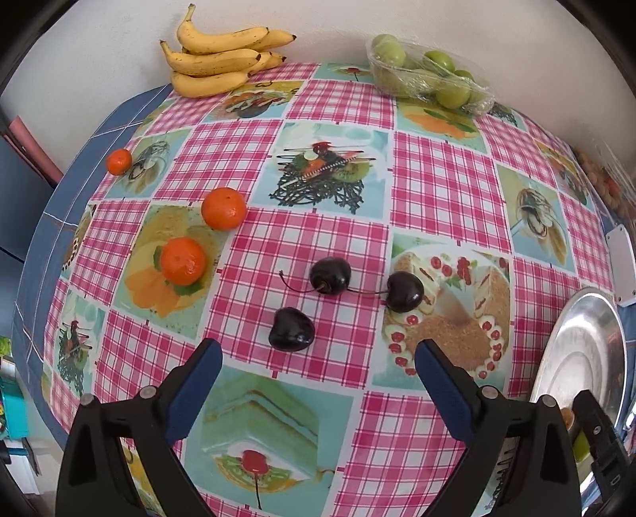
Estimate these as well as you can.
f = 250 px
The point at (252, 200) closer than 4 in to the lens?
No
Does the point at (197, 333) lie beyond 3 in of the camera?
Yes
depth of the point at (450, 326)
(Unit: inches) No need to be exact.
6
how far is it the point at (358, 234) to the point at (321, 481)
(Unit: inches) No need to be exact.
7
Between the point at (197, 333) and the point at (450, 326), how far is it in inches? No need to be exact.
7
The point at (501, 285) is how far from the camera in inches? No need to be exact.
6
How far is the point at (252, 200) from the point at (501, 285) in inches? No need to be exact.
9
